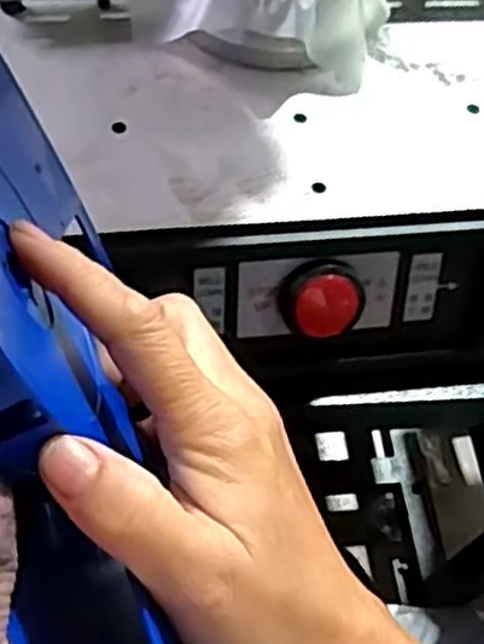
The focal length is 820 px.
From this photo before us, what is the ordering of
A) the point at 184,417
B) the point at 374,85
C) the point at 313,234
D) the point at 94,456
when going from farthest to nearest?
the point at 374,85, the point at 313,234, the point at 184,417, the point at 94,456

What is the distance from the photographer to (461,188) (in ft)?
1.509

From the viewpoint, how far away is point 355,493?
1195mm

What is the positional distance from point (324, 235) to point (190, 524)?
0.264 m

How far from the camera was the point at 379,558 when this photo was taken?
3.673 ft

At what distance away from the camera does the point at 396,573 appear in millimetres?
1053

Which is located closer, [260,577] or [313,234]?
[260,577]

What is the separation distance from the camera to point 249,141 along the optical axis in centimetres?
45.3

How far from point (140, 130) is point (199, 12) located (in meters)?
0.076

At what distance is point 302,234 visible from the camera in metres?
0.440

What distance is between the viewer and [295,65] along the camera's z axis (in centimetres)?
49.1

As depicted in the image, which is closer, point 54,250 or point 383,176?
point 54,250

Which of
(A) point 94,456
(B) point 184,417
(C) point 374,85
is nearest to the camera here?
(A) point 94,456

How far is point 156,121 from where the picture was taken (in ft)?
1.501

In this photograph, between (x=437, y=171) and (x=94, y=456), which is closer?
(x=94, y=456)

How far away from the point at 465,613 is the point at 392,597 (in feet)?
0.532

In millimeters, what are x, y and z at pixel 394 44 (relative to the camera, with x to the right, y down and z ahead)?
(89, -164, 516)

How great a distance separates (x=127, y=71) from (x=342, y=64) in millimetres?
121

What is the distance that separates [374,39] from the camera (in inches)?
20.15

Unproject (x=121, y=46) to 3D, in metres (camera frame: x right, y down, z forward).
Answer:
(-0.071, -0.159, 0.486)

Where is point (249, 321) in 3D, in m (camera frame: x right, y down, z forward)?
(0.004, 0.000, 0.457)

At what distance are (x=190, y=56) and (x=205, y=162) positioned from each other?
82mm

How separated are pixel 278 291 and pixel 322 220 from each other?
0.045m
